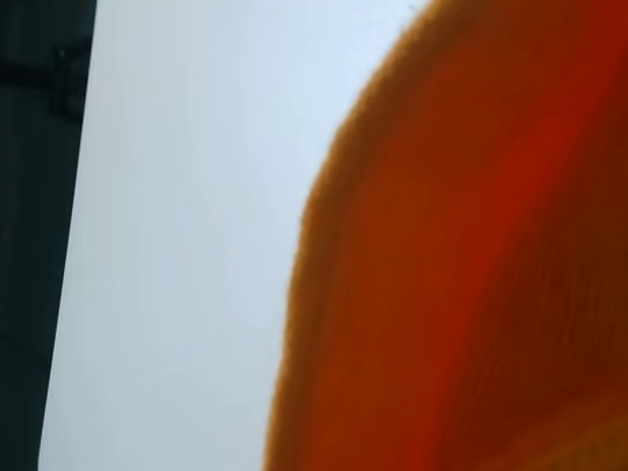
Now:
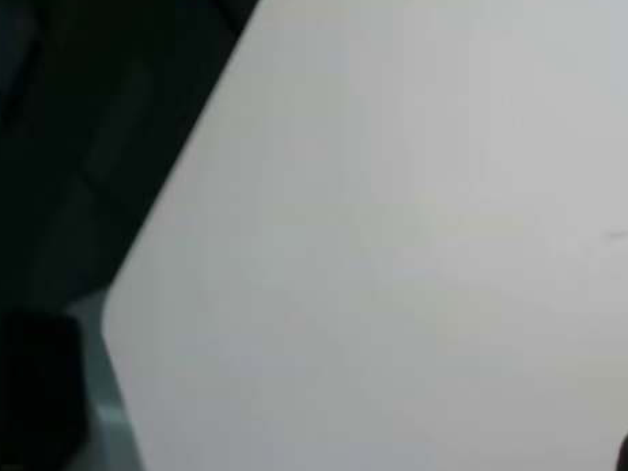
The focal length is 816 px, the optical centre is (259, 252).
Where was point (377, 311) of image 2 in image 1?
[208, 429]
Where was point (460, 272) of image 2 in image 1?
[247, 379]
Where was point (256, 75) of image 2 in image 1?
[101, 246]
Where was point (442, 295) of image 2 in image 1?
[241, 402]
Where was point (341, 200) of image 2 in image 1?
[170, 338]
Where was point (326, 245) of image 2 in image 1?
[169, 380]
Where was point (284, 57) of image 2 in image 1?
[114, 227]
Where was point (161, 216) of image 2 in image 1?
[67, 387]
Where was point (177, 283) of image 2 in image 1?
[87, 444]
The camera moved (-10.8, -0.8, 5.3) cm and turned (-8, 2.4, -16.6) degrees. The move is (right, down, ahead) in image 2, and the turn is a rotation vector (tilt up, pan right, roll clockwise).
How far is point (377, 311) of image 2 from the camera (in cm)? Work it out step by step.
Same point in image 1: (208, 429)
Lens distortion: small
Without the rotation = (208, 429) rotated by (8, -2.4, 16.6) degrees = (144, 288)
Parallax in x = 144 − 377 = -233 px
Pixels from centre = 144 − 259 = -115 px
Depth = (focal length × move right − pixels from centre × move ahead) / parallax = (816 × (-10.8) − (-115) × 5.3) / (-233) = (-8812.8 − (-609.5)) / (-233) = -8203.3 / (-233) = 35.2 cm
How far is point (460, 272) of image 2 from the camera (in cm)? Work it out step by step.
Same point in image 1: (247, 379)
Lens distortion: small
Without the rotation = (247, 379) rotated by (8, -2.4, 16.6) degrees = (194, 252)
Parallax in x = 194 − 460 = -266 px
Pixels from centre = 194 − 259 = -65 px
Depth = (focal length × move right − pixels from centre × move ahead) / parallax = (816 × (-10.8) − (-65) × 5.3) / (-266) = (-8812.8 − (-344.5)) / (-266) = -8468.3 / (-266) = 31.8 cm
